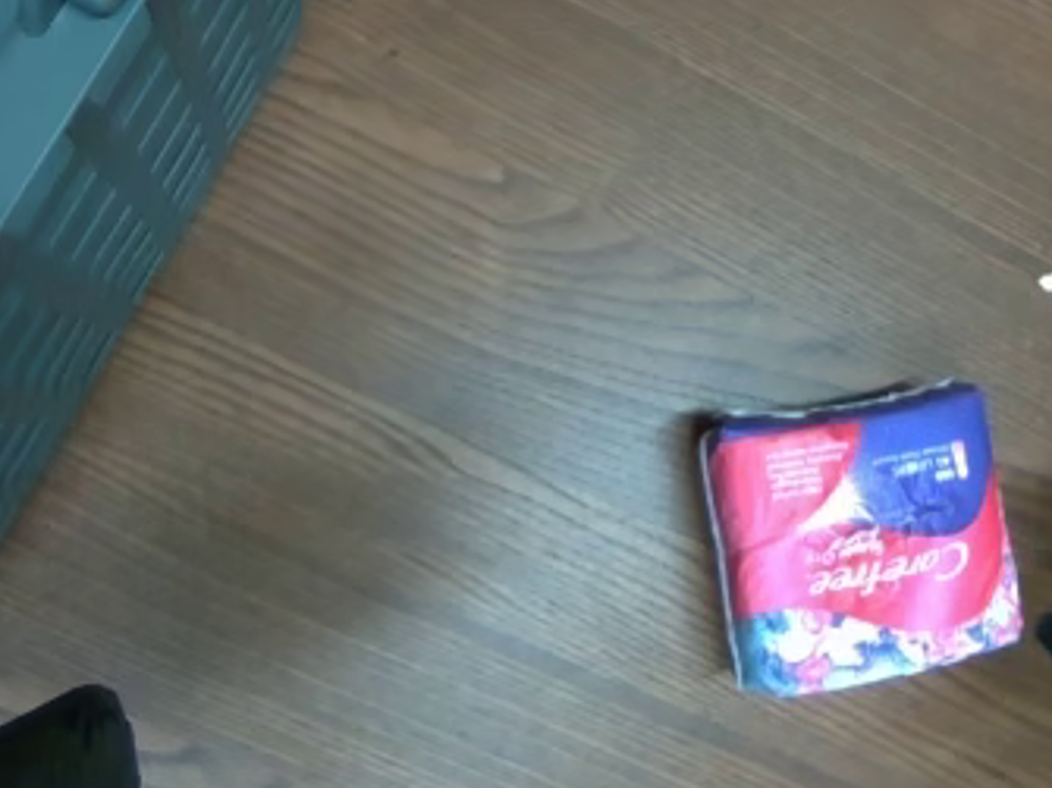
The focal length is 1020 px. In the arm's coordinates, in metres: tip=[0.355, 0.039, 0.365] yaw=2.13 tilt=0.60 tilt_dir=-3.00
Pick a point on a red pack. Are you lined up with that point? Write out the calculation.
Red pack: at (865, 560)
Where the gripper would land if it went straight down: (427, 532)
Gap right in the image ≈ 0.183 m
Gap up in the image ≈ -0.009 m
Image right, in the arm's axes = (cos(yaw), sin(yaw)) = (cos(2.13), sin(2.13)) = (-0.531, 0.848)
Image up, in the arm's axes = (-sin(yaw), cos(yaw)) = (-0.848, -0.531)
Move = gap right × image right + gap up × image up = 0.183 × (-0.531, 0.848) + (-0.009) × (-0.848, -0.531) = (-0.090, 0.160) m
New position = tip + move = (0.355, 0.039) + (-0.090, 0.160) = (0.265, 0.199) m
Length of the move = √((-0.090)² + 0.160²) = 0.184 m
Lined up (within 0.02 m)? 0.184 ≥ 0.02, so no
